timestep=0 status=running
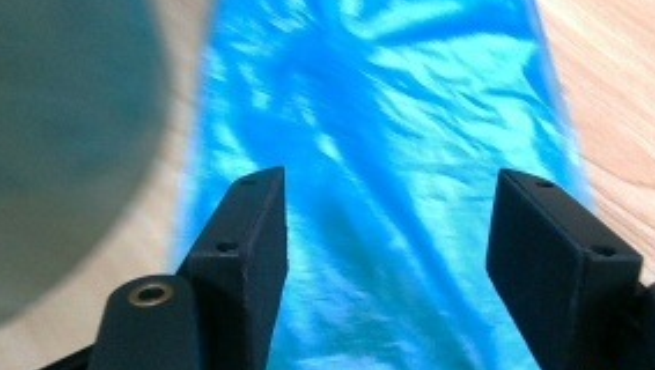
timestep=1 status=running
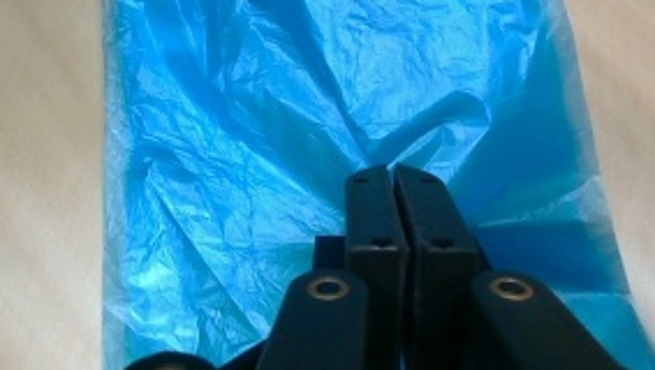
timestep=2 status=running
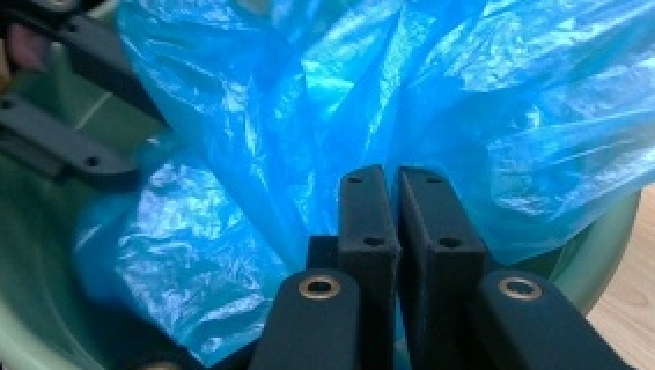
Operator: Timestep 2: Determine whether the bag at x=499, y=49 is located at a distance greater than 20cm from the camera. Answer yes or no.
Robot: No
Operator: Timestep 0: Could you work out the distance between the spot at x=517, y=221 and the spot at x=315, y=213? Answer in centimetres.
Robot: ~6.6cm
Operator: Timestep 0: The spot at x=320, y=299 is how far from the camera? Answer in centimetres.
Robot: ~13.4cm
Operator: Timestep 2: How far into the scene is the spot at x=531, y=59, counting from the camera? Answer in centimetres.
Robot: ~12.3cm
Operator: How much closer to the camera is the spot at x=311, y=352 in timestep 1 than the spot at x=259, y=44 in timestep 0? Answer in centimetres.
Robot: 11.5cm
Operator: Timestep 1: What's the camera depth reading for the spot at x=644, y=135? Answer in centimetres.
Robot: ~12.1cm
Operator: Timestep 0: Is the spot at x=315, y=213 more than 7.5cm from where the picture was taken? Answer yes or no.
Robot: Yes
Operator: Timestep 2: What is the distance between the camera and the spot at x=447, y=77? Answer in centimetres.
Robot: ~13.1cm
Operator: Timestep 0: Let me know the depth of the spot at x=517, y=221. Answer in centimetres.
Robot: ~9.1cm
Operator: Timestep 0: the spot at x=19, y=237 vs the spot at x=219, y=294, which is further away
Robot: The spot at x=19, y=237
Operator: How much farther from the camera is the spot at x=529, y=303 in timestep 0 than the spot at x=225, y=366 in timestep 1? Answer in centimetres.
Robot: 2.0cm
